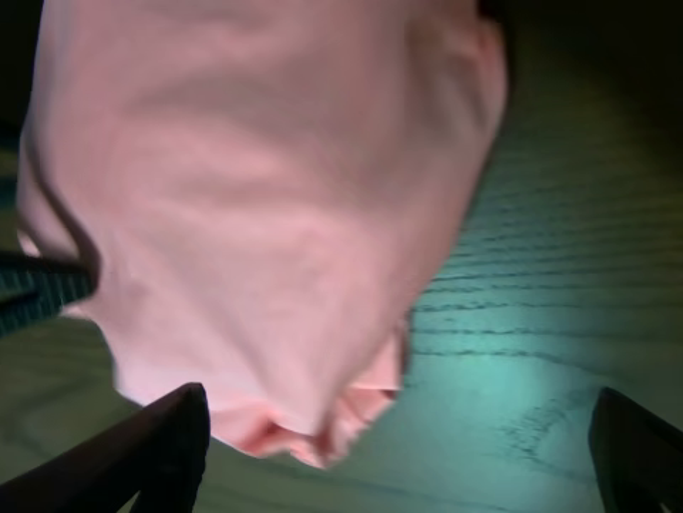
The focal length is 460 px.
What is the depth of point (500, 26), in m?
0.146
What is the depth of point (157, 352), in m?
0.179
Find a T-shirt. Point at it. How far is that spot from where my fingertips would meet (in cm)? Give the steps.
Where the fingertips would meet: pixel (398, 424), depth ≈ 9.5 cm
T-shirt: pixel (262, 185), depth ≈ 15.1 cm
Forward = object depth - fingertip depth = 15.1 - 9.5 = 5.6 cm
Right of the fingertips ≈ -4.5 cm
Down from the fingertips ≈ -5.7 cm
Total distance = √(forward² + right² + down²) = √(5.6² + (-4.5)² + (-5.7)²) = 9.2 cm
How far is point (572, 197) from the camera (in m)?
0.155
